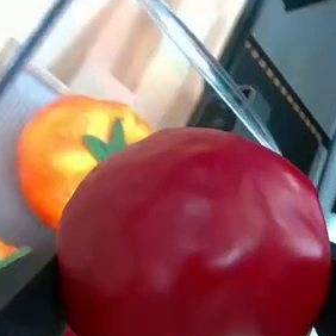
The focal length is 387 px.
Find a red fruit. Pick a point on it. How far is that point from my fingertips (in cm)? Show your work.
Where the fingertips would meet: pixel (187, 255), depth: about 11.0 cm
Red fruit: pixel (195, 256), depth: about 6.7 cm
Ahead = object depth - fingertip depth = 6.7 - 11.0 = -4.3 cm
Right of the fingertips: about -0.2 cm
Down from the fingertips: about -0.7 cm
Total distance = sqrt(ahead^2 + right^2 + down^2) = sqrt((-4.3)^2 + (-0.2)^2 + (-0.7)^2) = 4.4 cm
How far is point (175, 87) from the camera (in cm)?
29.5
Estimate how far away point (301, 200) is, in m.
0.076
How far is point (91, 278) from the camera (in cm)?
7.4
